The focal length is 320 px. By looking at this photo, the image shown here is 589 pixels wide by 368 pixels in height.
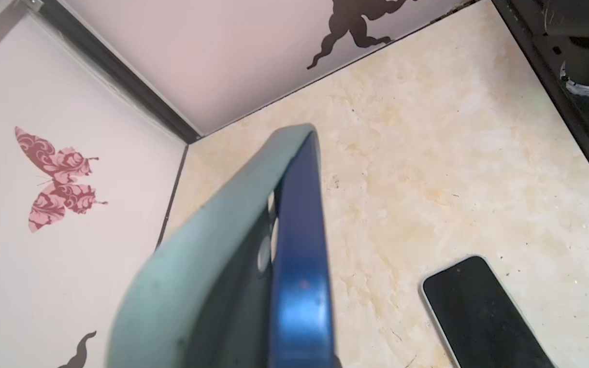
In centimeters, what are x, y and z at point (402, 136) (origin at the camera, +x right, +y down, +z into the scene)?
(16.4, -6.6, 48.8)

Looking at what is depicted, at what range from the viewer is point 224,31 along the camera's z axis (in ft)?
2.27

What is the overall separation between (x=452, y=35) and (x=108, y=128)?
2.350ft

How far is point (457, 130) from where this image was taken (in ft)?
1.46

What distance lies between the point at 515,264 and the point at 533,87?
0.749 feet

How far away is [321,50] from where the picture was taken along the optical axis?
2.348 feet

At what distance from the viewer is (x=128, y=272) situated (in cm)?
66.6

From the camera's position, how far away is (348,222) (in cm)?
46.1

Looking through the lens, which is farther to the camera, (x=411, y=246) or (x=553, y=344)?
(x=411, y=246)

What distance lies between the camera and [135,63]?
0.76 metres

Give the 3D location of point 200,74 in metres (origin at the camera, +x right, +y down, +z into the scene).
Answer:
(-0.221, -0.242, 0.774)

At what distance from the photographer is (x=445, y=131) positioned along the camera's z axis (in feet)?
1.49

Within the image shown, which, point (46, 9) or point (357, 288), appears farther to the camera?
point (46, 9)

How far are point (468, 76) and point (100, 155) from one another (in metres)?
0.71

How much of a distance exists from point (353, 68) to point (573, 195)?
1.369ft

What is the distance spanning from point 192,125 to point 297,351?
3.011 feet

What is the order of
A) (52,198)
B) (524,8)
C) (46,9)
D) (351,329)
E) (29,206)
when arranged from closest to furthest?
(351,329) < (524,8) < (29,206) < (52,198) < (46,9)

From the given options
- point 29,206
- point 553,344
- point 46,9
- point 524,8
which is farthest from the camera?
point 46,9

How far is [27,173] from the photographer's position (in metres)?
0.57

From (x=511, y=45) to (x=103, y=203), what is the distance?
2.524ft

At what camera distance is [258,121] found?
72.2 centimetres

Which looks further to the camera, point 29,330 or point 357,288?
point 29,330

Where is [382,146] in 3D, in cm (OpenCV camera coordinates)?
(13.7, -5.5, 49.9)
